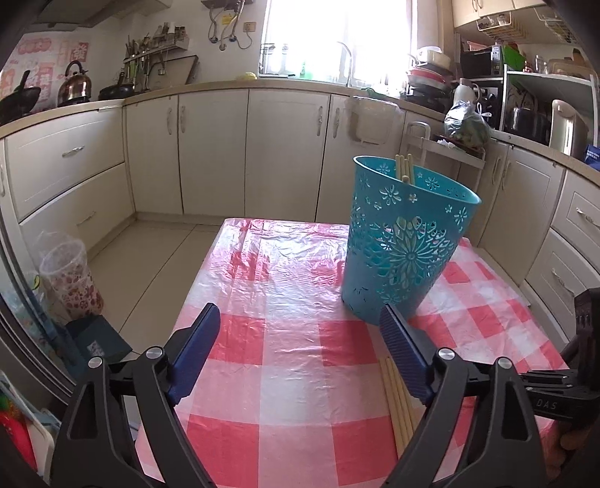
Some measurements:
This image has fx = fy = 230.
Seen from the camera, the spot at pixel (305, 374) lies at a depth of 179 millimetres.
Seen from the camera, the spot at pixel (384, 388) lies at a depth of 168 millimetres.
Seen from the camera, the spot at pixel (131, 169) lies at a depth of 1031 millimetres.
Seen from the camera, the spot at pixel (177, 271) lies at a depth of 904 millimetres.
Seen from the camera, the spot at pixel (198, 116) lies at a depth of 915 millimetres.
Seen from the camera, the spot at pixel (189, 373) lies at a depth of 73 millimetres.
